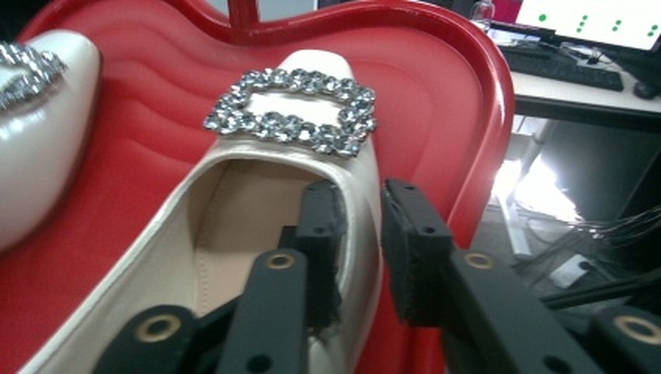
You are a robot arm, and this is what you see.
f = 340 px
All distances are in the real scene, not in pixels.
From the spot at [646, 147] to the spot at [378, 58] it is 57.1 inches.
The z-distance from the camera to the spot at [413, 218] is 3.1 inches.
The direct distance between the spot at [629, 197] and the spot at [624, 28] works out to 23.0 inches.
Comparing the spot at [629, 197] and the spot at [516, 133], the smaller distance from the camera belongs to the spot at [629, 197].
